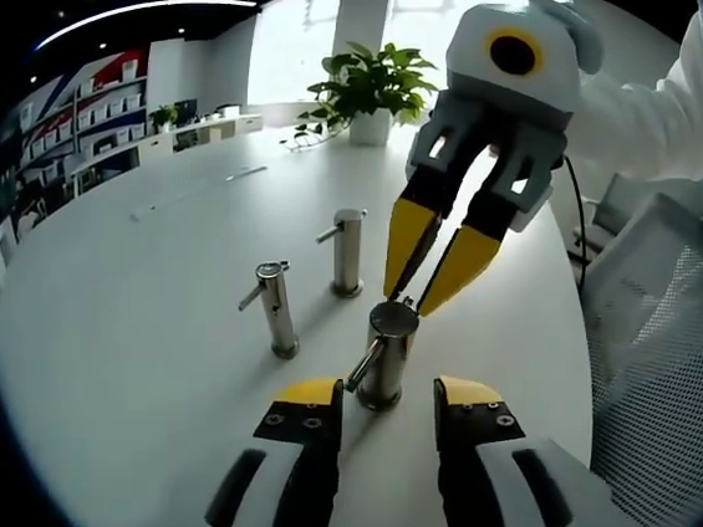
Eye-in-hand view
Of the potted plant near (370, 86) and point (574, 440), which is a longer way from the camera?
potted plant near (370, 86)
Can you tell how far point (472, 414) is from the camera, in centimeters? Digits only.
7.5
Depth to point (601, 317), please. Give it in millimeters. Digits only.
168
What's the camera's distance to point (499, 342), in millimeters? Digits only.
168
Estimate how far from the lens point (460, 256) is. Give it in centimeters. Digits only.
11.0
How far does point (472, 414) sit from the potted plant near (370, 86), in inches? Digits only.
32.8
